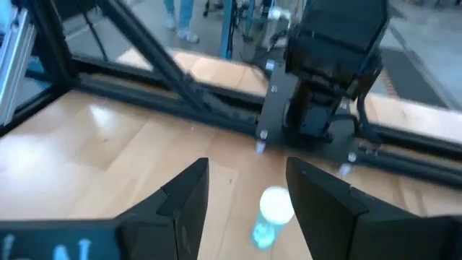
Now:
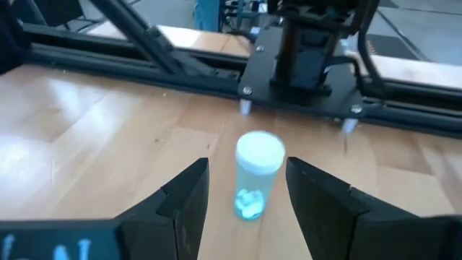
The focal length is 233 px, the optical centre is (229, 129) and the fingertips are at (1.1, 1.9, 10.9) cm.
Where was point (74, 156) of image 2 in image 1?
[124, 184]
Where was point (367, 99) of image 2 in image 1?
[362, 146]
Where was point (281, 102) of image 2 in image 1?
[291, 146]
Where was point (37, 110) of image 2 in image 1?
[88, 138]
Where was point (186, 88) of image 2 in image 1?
[211, 124]
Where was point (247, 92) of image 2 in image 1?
[264, 136]
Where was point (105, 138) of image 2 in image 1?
[146, 169]
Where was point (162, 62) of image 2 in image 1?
[192, 103]
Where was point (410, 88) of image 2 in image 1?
[401, 137]
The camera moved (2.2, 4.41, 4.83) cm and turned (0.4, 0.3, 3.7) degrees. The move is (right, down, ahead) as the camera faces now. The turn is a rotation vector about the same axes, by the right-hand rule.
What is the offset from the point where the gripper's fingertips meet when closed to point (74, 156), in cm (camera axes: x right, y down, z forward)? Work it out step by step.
In image 1: (124, 184)
Lens distortion: small
Without the rotation = (124, 184) rotated by (-0.4, -0.3, -3.7) degrees = (126, 193)
Disparity in x = 126 - 74 = 52 px
Pixels from centre = 126 - 229 = -103 px
Depth = (focal length × move right - pixels from centre × move ahead) / disparity = (233 × 2.2 - (-103) × 4.83) / 52 = (512.6 - (-497.49)) / 52 = 1010.09 / 52 = 19.4 cm
Right of the camera ≈ -13.1 cm
Down from the camera ≈ 2.3 cm
Offset = (right, down, depth) - fingertips = (-13.1, 2.3, 19.4) - (1.1, 1.9, 10.9) = (-14.2, 0.4, 8.5) cm
Between the fingers? no
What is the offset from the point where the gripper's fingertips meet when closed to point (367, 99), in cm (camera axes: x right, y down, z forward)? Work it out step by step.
In image 1: (362, 146)
Lens distortion: small
Without the rotation = (362, 146) rotated by (-0.4, -0.3, -3.7) degrees = (361, 139)
Disparity in y = 139 - 99 = 40 px
Pixels from centre = 139 - 129 = 10 px
Depth = (focal length × move down - pixels from centre × move ahead) / disparity = (233 × 4.41 - 10 × 4.83) / 40 = (1027.53 - 48.3) / 40 = 979.23 / 40 = 24.5 cm
Right of the camera = (x - centre x) × depth / focal length = (367 - 229) × 24.5 / 233 = 14.5 cm
Down from the camera = (y - centre y) × depth / focal length = (99 - 129) × 24.5 / 233 = -3.2 cm
Offset = (right, down, depth) - fingertips = (14.5, -3.2, 24.5) - (1.1, 1.9, 10.9) = (13.4, -5.1, 13.6) cm
Between the fingers? no
